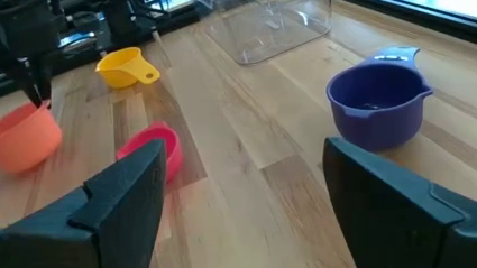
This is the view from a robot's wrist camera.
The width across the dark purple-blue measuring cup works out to 0.075 m.
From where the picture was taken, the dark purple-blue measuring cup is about 0.333 m away.
